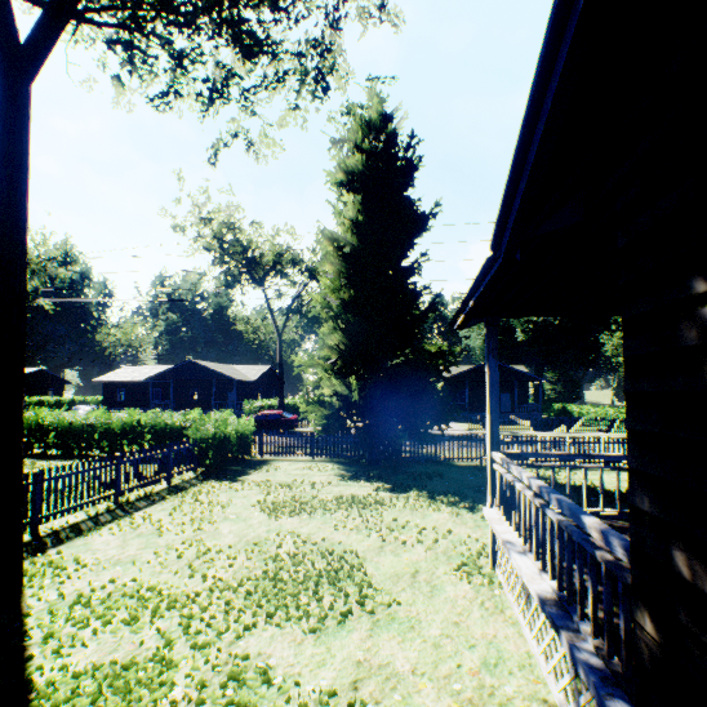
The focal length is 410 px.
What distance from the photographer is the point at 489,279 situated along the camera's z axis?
4.63 metres

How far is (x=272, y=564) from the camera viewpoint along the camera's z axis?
7294 mm

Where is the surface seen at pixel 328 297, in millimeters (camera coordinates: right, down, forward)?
(-1156, -2530, 18752)

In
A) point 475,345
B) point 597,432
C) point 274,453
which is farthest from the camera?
point 475,345

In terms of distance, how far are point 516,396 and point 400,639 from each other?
139 feet

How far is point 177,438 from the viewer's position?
61.1 feet

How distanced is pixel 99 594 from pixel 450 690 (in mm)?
5188

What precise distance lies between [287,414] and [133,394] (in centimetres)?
3025

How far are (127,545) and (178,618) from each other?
3446 millimetres

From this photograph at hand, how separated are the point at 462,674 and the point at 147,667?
3489mm

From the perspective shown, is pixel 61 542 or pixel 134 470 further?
pixel 134 470

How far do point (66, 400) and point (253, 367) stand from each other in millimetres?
29407

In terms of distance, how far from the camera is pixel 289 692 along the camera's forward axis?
4.14 m

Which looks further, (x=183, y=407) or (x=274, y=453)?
(x=183, y=407)

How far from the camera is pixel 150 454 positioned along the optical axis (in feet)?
41.3

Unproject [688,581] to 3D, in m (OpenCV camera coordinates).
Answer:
(1.67, 1.14, 2.06)

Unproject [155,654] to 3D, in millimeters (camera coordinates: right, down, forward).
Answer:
(-2315, 3516, 4656)

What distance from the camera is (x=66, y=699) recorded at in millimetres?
3929

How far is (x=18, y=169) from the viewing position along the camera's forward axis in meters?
6.76

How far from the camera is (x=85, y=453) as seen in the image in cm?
1909

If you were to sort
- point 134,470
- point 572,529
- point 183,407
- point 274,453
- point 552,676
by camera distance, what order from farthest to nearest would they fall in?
point 183,407 → point 274,453 → point 134,470 → point 552,676 → point 572,529

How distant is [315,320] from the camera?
3800 centimetres

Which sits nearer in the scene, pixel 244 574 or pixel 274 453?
pixel 244 574
